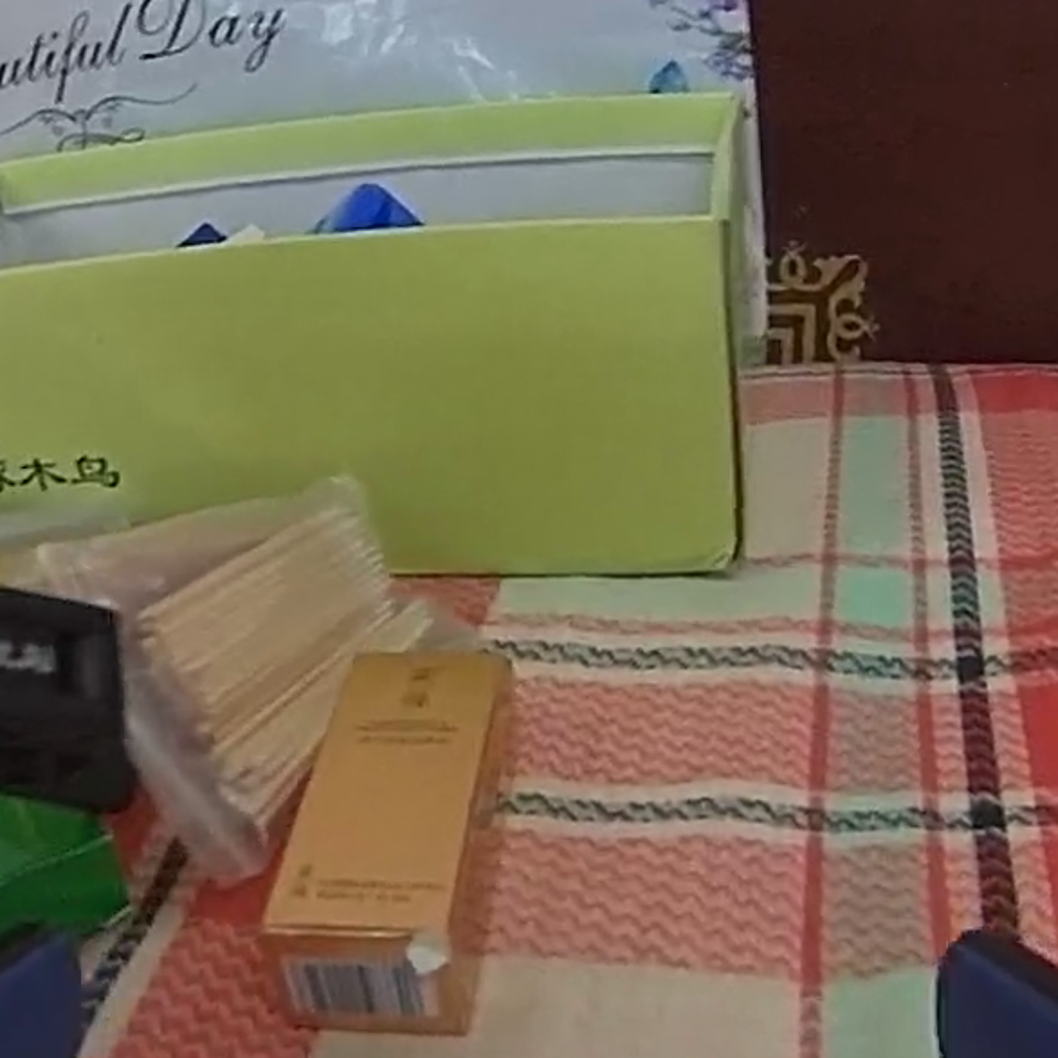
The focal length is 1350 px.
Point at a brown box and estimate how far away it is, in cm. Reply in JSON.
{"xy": [373, 902], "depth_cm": 20.5}
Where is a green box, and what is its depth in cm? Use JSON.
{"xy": [523, 372], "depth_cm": 29.9}
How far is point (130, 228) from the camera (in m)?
0.461
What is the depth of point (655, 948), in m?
0.223
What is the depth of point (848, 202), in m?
0.422
